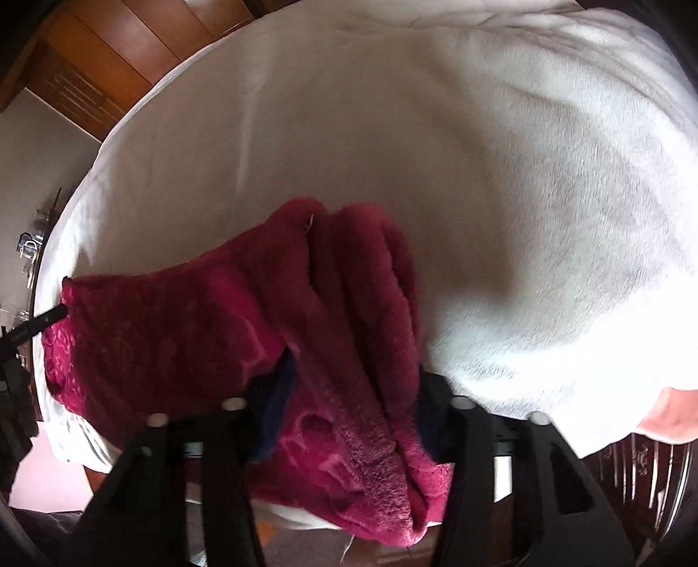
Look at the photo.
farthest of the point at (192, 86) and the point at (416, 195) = the point at (192, 86)
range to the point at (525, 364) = 11.6 centimeters
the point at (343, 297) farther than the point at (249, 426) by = 3.3 centimeters
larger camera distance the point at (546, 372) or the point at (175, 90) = the point at (175, 90)
